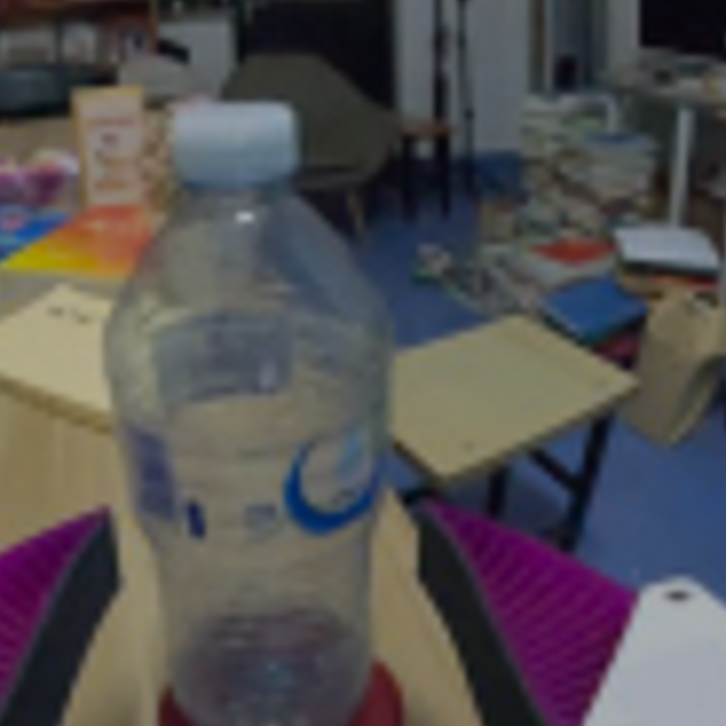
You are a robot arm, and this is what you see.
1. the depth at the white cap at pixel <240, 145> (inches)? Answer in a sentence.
In this image, the depth of the white cap at pixel <240, 145> is roughly 5 inches.
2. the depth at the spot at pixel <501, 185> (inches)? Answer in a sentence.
In this image, the depth of the spot at pixel <501, 185> is roughly 145 inches.
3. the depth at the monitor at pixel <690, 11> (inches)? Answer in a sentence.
In this image, the depth of the monitor at pixel <690, 11> is roughly 86 inches.
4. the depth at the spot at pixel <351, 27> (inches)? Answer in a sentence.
In this image, the depth of the spot at pixel <351, 27> is roughly 134 inches.
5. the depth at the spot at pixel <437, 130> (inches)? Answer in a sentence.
In this image, the depth of the spot at pixel <437, 130> is roughly 129 inches.
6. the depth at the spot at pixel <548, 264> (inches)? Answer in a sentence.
In this image, the depth of the spot at pixel <548, 264> is roughly 76 inches.
